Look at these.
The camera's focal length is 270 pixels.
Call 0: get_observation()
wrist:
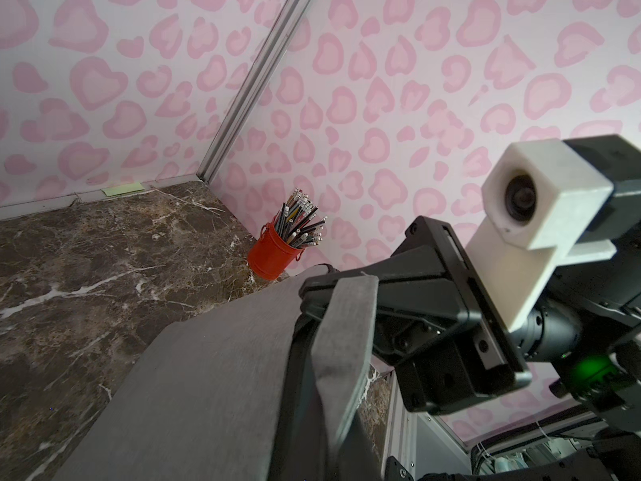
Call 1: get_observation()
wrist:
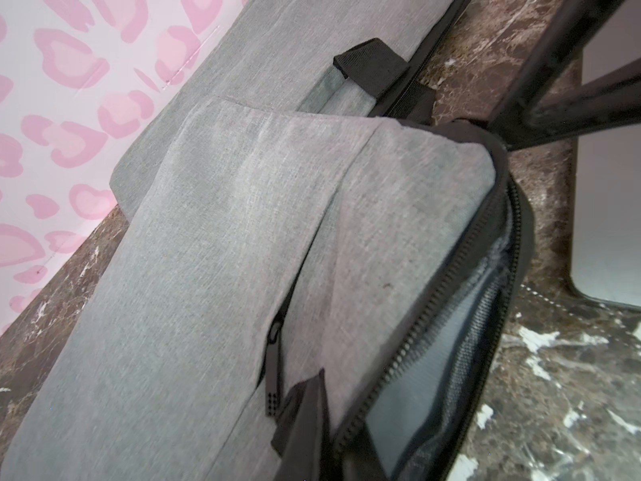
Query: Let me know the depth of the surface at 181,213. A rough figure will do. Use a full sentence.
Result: The depth of the surface at 181,213 is 21cm.
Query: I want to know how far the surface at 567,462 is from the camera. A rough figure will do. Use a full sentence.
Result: The surface at 567,462 appears at a camera distance of 12cm.
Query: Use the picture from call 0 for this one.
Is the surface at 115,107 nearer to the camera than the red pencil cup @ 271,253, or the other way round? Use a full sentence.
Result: Comparing the red pencil cup @ 271,253 with the surface at 115,107, the nearer to the camera is the surface at 115,107.
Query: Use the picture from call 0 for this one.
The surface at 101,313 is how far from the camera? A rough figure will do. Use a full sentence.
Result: The surface at 101,313 appears at a camera distance of 39cm.
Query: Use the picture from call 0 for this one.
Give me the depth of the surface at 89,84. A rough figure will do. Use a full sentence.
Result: The surface at 89,84 appears at a camera distance of 38cm.
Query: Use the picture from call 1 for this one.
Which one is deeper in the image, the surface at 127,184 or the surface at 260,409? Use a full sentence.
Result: Of the surface at 260,409 and the surface at 127,184, the one sitting further away is the surface at 127,184.
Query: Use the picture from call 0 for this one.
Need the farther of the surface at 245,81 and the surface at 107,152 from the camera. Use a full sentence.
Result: Out of the surface at 245,81 and the surface at 107,152, the one further from the camera is the surface at 245,81.
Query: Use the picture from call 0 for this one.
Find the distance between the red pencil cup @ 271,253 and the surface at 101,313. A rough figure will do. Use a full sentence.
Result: The 3D distance between the red pencil cup @ 271,253 and the surface at 101,313 comes to 30cm.
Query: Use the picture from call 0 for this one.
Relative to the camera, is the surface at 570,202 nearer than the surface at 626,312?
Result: Yes.
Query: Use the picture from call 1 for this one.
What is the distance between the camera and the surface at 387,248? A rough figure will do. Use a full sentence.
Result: Along the camera's viewing axis, the surface at 387,248 is 9cm out.
